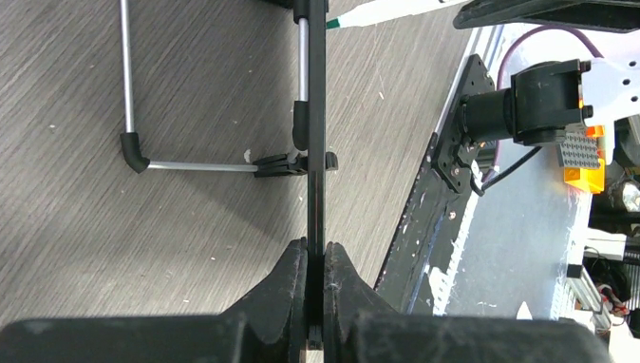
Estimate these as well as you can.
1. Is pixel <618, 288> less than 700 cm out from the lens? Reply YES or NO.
YES
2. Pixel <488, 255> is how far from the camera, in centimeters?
58.5 cm
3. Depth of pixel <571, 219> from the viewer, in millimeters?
843 mm
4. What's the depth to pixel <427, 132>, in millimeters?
500 mm
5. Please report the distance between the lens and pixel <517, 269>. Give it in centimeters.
65.2 cm
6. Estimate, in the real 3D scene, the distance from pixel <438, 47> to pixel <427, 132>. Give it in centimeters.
11.7 cm
